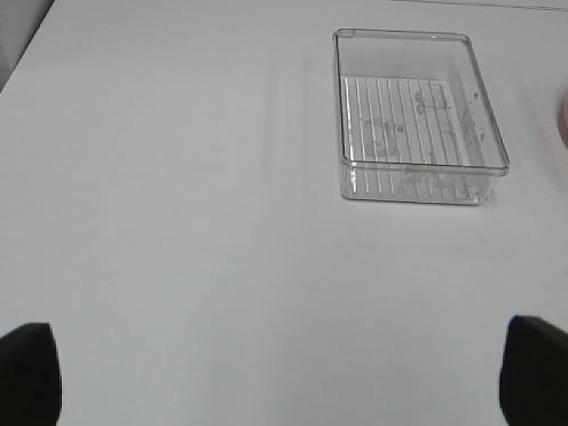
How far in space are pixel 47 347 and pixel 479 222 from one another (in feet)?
1.362

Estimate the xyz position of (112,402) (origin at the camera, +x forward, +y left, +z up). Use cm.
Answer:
(35.6, 10.7, -11.9)

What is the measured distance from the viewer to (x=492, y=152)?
0.474 metres

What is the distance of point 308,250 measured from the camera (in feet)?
1.453

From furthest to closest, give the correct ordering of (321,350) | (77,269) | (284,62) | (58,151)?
(284,62)
(58,151)
(77,269)
(321,350)

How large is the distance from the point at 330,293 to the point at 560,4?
524mm

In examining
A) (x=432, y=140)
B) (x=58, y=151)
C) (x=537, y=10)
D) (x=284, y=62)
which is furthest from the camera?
(x=537, y=10)

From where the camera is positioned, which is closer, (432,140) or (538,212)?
(538,212)

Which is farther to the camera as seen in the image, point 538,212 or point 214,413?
point 538,212

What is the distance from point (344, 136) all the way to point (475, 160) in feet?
0.439

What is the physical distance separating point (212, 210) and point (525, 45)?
1.382 ft

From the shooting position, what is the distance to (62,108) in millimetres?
534

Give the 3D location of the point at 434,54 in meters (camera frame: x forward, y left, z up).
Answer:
(0.572, -0.152, 0.160)

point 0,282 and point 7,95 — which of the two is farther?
point 7,95

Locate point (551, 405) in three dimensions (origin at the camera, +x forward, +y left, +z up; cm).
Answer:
(10.3, -4.8, -3.5)

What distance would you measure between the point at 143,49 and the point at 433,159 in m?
0.322

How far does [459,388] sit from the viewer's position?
0.376 metres

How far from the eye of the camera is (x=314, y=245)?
447 mm

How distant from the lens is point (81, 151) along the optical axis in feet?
1.635

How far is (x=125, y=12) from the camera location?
644 millimetres

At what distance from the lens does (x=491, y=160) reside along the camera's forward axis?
0.474 metres

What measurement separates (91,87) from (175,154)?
5.04 inches

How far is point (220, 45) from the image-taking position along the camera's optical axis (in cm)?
61.3
